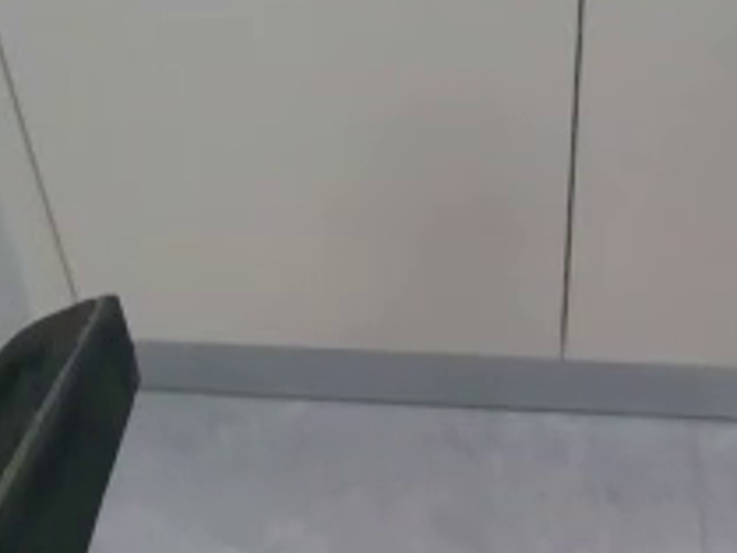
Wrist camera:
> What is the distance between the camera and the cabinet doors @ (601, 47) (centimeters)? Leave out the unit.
76.7
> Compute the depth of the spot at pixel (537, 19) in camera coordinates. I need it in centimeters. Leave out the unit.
76.1
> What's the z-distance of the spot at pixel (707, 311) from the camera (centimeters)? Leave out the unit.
89.1
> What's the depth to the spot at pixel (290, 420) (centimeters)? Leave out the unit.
106.3
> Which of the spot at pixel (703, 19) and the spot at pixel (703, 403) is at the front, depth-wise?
spot at pixel (703, 19)
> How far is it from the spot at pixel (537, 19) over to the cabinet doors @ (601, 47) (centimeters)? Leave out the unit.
4.7
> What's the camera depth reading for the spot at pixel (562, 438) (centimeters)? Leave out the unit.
102.2
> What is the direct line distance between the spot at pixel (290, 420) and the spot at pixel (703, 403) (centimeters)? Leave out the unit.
37.9
